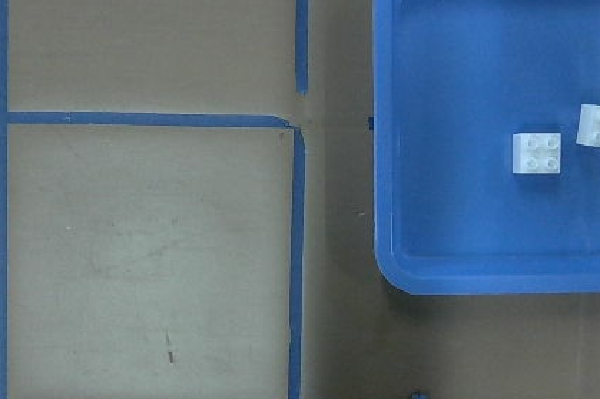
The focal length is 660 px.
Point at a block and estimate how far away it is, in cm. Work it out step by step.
Pixel: (534, 150)
Opposite edges: (513, 153), (560, 153)
Apparent span = 560 - 513 = 47 px
Real span ≈ 3.7 cm
Depth = focal length × real span / apparent span = 660 × 3.7 / 47 = 52.0 cm
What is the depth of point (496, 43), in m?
0.539
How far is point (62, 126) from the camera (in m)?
0.535
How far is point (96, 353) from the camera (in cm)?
54.3
